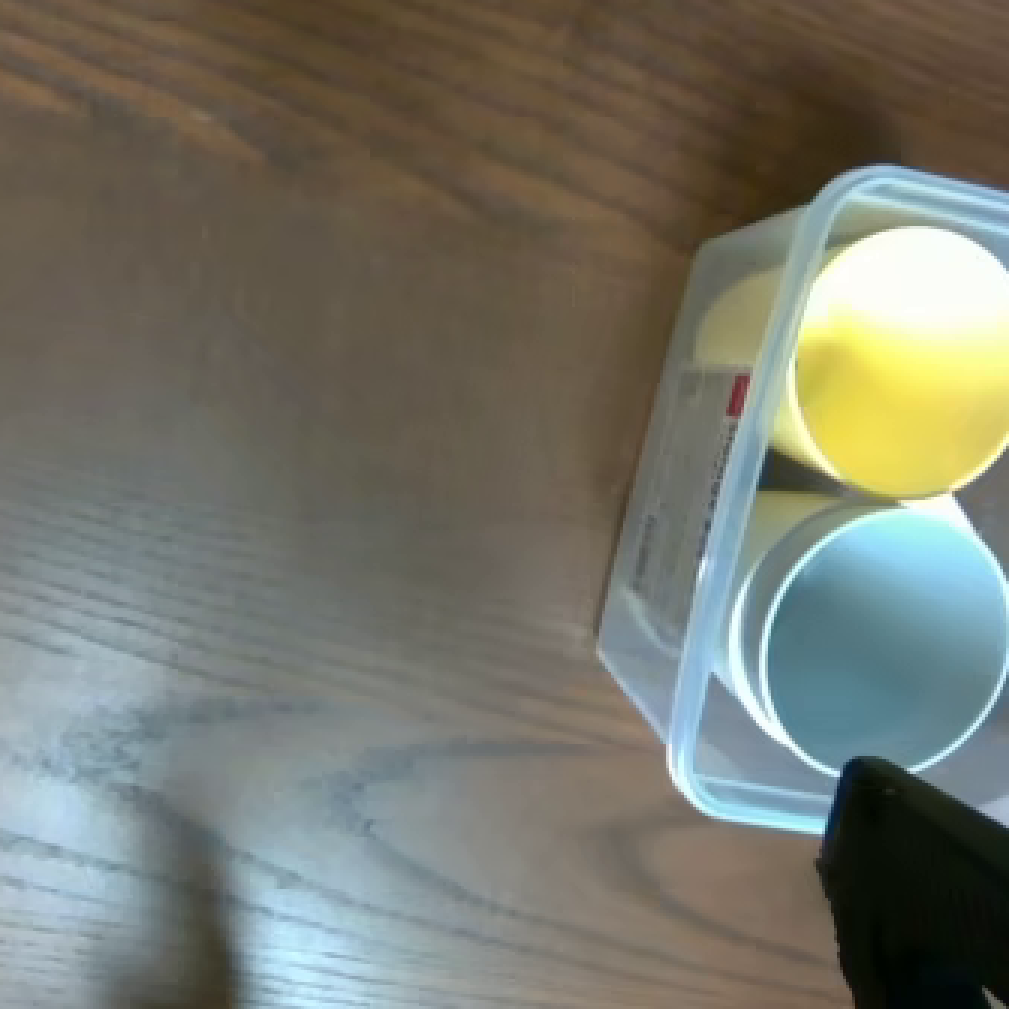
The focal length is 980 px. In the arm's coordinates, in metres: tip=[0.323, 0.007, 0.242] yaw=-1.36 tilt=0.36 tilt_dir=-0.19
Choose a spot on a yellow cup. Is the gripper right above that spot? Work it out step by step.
Yellow cup: at (908, 381)
Going straight down, the gripper lands at: (267, 474)
Offset right in the picture ≈ 0.201 m
Offset up in the picture ≈ 0.036 m
Picture right, in the arm's axes = (cos(yaw), sin(yaw)) = (cos(-1.36), sin(-1.36)) = (0.209, -0.978)
Picture up, in the arm's axes = (-sin(yaw), cos(yaw)) = (0.978, 0.209)
Move = offset right × picture right + offset up × picture up = 0.201 × (0.209, -0.978) + 0.036 × (0.978, 0.209) = (0.077, -0.189) m
New position = tip + move = (0.323, 0.007) + (0.077, -0.189) = (0.400, -0.182) m
Length of the move = √(0.077² + (-0.189)²) = 0.204 m
Lined up (within 0.02 m)? 0.204 ≥ 0.02, so no
